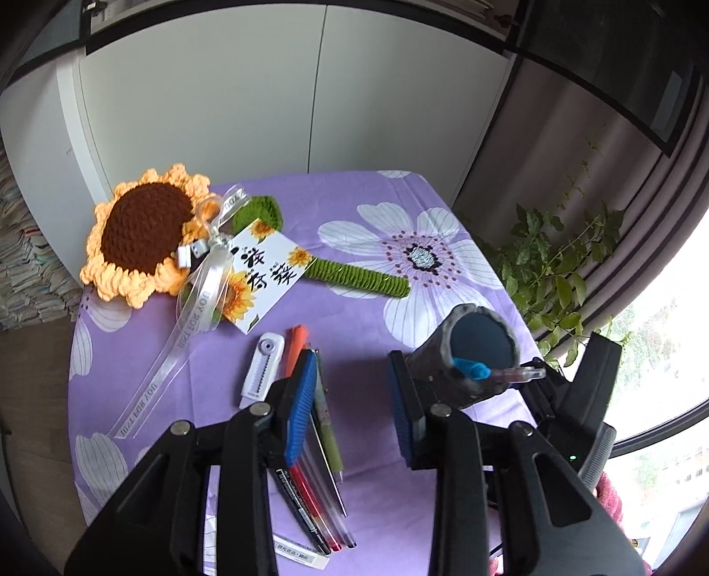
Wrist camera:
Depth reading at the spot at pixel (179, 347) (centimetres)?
about 21.9cm
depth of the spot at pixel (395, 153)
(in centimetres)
about 67.3cm
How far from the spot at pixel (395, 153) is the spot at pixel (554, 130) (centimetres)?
about 46.9cm
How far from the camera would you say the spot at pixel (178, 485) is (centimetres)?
about 4.1cm
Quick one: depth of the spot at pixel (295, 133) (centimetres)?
about 53.6cm
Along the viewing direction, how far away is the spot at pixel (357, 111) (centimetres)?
about 53.7cm
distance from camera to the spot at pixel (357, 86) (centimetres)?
about 48.0cm
